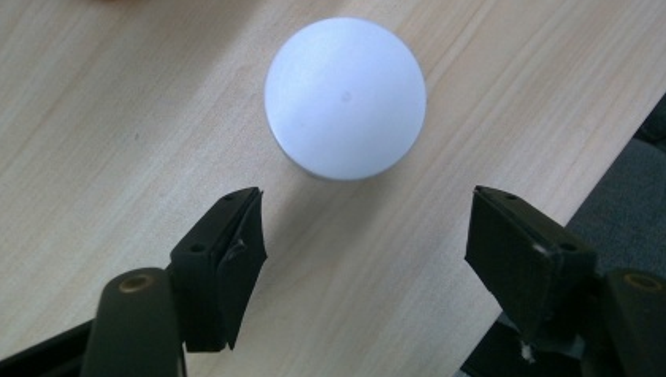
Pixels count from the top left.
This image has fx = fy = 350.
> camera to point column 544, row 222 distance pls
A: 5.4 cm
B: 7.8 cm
B
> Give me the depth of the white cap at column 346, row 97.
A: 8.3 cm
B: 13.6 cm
A
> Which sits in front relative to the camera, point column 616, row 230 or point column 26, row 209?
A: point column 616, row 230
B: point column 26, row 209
B
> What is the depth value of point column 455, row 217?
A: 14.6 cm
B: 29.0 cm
A
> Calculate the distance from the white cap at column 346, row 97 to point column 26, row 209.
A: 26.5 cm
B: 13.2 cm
B
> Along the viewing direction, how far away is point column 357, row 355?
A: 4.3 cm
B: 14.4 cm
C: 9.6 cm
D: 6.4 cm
B
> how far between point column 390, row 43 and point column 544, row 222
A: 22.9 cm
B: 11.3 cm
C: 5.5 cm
C
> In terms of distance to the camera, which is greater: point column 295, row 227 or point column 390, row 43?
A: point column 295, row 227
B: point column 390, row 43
A
